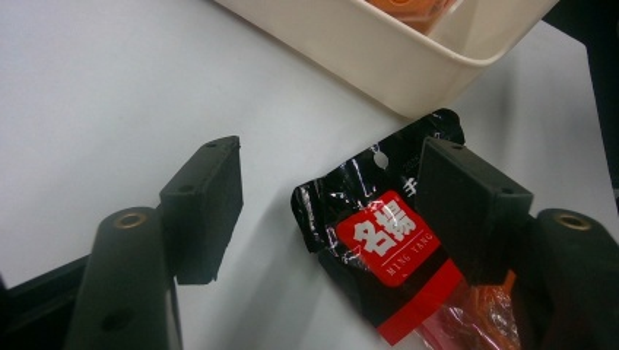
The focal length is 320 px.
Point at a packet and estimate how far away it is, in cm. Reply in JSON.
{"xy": [370, 238], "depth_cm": 12.8}
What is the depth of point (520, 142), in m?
0.217
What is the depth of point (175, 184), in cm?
7.4
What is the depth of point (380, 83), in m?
0.173
